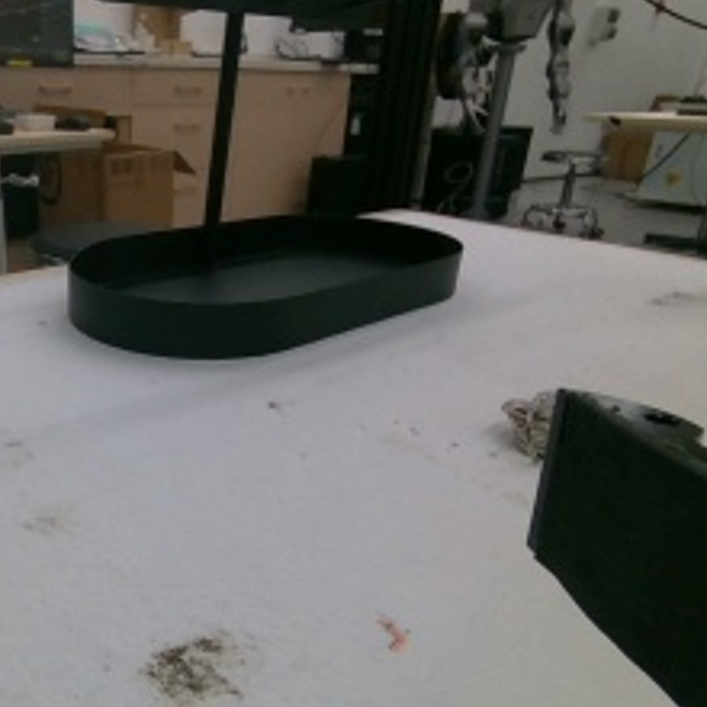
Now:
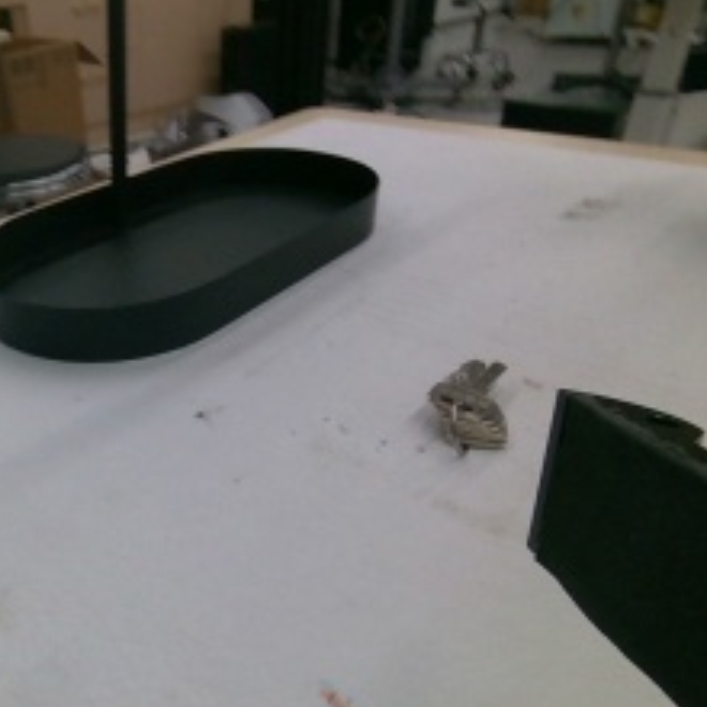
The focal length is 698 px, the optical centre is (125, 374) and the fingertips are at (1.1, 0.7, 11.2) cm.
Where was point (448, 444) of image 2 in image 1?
[522, 453]
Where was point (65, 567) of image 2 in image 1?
[130, 497]
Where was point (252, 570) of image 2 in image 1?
[315, 521]
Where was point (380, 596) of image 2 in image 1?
[445, 557]
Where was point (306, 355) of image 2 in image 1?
[380, 374]
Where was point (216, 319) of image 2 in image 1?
[293, 338]
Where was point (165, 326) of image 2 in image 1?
[246, 333]
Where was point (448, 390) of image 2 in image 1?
[524, 404]
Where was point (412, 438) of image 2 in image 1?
[485, 445]
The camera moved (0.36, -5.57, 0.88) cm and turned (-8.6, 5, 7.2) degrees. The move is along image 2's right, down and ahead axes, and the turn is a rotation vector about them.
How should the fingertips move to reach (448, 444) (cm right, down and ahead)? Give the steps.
Match in image 1: (522, 453)
Lens distortion: small
Without the rotation = (522, 453) rotated by (8.6, -5, -7.2) degrees = (445, 303)
Shift in y = 303 - 444 = -141 px
Pixels from centre = 303 - 374 = -71 px
Depth = (focal length * move down - pixels from centre * move ahead) / shift = (698 * (-5.57) - (-71) * 0.88) / (-141) = (-3887.86 - (-62.48)) / (-141) = -3825.38 / (-141) = 27.1 cm
Right of the camera = (x - centre x) * depth / focal length = (448 - 125) * 27.1 / 698 = 12.5 cm
Down from the camera = (y - centre y) * depth / focal length = (444 - 374) * 27.1 / 698 = 2.7 cm
Offset = (right, down, depth) - fingertips = (12.5, 2.7, 27.1) - (1.1, 0.7, 11.2) = (11.4, 2.0, 15.9) cm
Between the fingers? no
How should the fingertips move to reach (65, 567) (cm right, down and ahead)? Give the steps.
Match in image 1: (130, 497)
Lens distortion: small
Without the rotation = (130, 497) rotated by (8.6, -5, -7.2) degrees = (78, 394)
Shift in y = 394 - 567 = -173 px
Pixels from centre = 394 - 374 = 20 px
Depth = (focal length * move down - pixels from centre * move ahead) / shift = (698 * (-5.57) - 20 * 0.88) / (-173) = (-3887.86 - 17.6) / (-173) = -3905.46 / (-173) = 22.6 cm
Right of the camera = (x - centre x) * depth / focal length = (65 - 125) * 22.6 / 698 = -1.9 cm
Down from the camera = (y - centre y) * depth / focal length = (567 - 374) * 22.6 / 698 = 6.2 cm
Offset = (right, down, depth) - fingertips = (-1.9, 6.2, 22.6) - (1.1, 0.7, 11.2) = (-3.0, 5.5, 11.4) cm
Between the fingers? no
